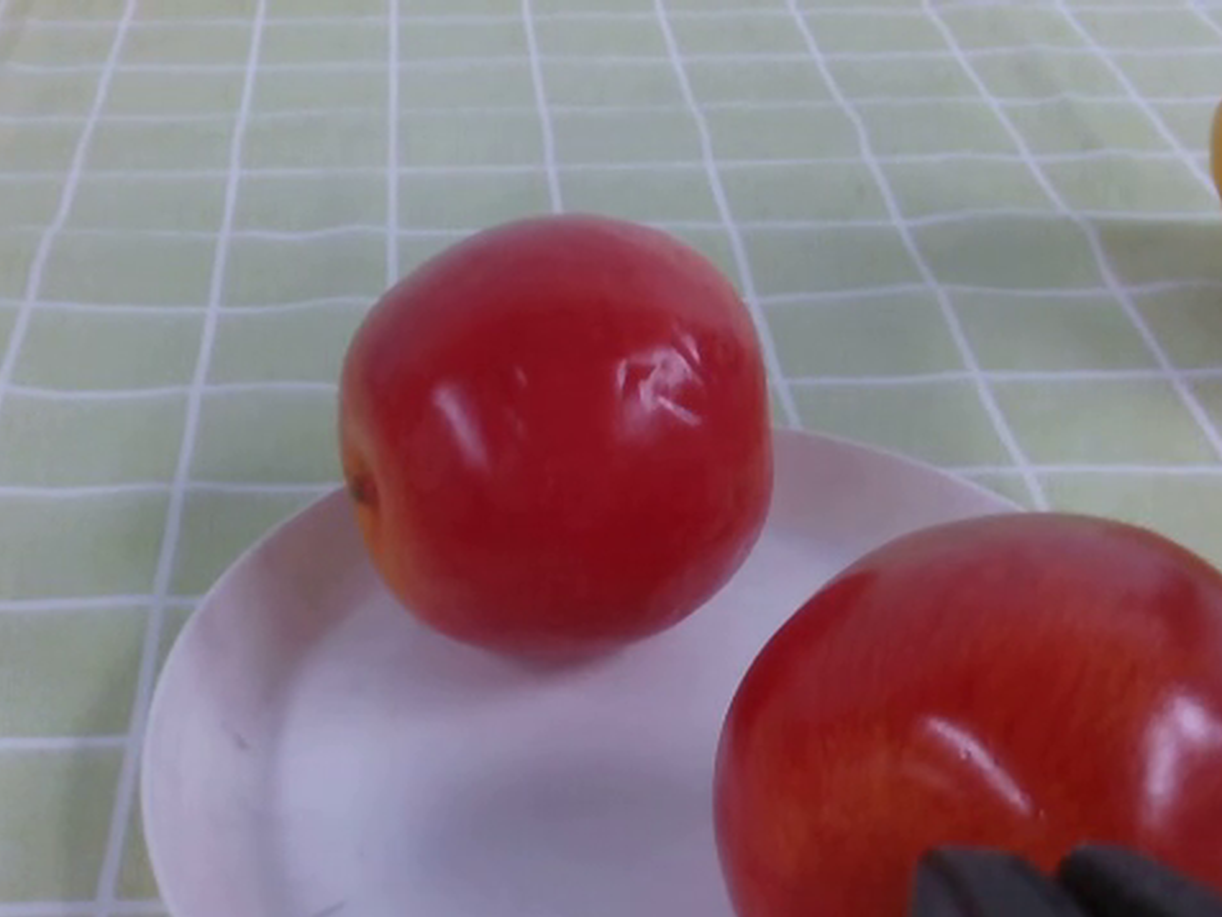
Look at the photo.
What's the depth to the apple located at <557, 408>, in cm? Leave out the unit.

24.5

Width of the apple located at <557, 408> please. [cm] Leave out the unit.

7.3

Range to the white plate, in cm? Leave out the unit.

27.1

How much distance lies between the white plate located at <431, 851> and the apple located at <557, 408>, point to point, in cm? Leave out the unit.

8.1

